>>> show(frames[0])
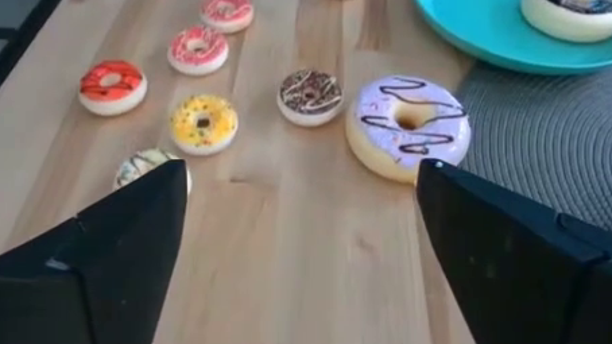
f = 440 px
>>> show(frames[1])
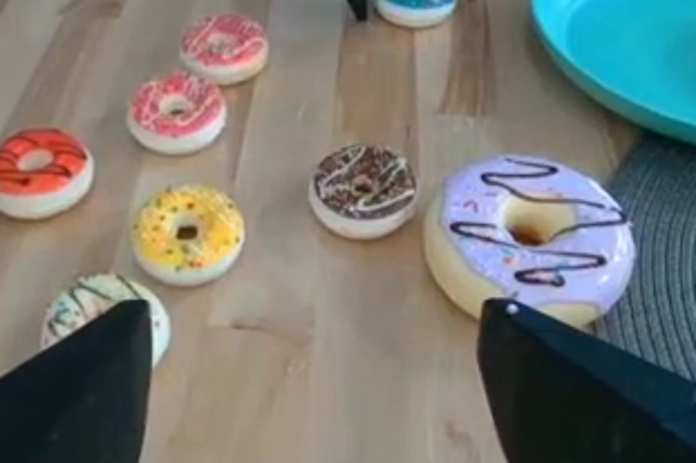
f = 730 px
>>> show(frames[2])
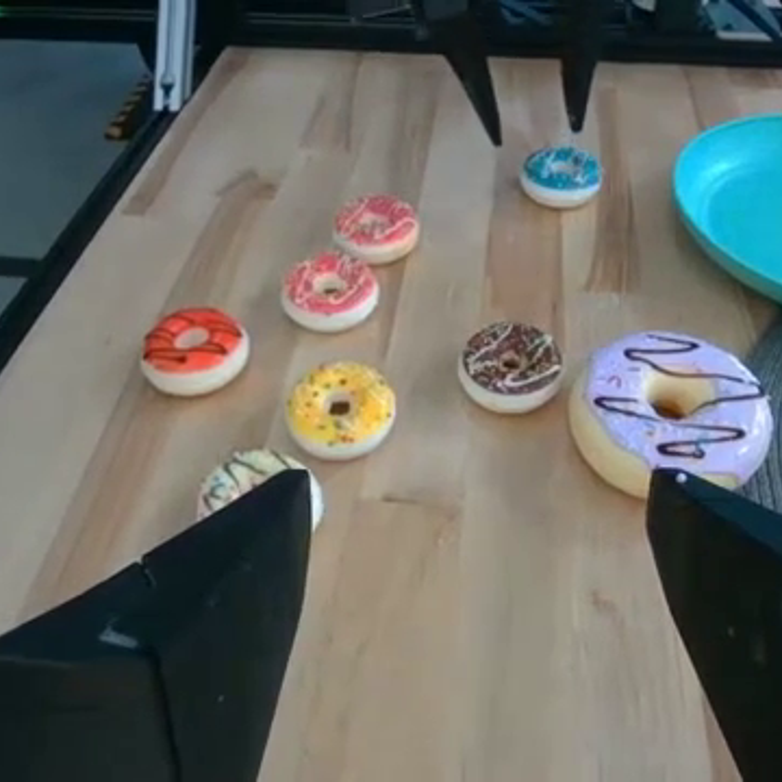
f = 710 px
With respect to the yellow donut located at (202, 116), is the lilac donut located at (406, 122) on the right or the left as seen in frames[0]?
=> Right.
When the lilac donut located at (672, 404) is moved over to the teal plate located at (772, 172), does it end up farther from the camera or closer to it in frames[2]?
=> Farther.
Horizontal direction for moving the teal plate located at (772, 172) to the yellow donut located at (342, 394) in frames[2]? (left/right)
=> Left.
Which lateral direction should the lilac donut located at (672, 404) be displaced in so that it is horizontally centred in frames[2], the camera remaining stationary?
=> Left.
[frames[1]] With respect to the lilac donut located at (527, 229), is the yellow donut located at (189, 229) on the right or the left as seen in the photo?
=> Left.
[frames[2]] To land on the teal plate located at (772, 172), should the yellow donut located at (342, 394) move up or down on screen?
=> Up.
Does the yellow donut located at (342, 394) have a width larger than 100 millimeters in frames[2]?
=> No.
